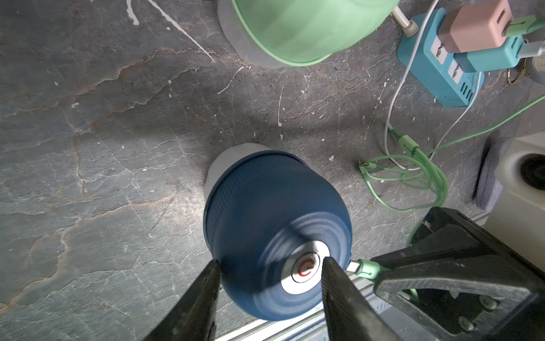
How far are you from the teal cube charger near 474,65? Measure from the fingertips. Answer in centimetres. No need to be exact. 34
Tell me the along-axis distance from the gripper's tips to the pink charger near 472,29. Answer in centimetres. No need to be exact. 17
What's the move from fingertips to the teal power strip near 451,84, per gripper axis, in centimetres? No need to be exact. 24 right; 6 up; 21 forward
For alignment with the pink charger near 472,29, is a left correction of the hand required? nope
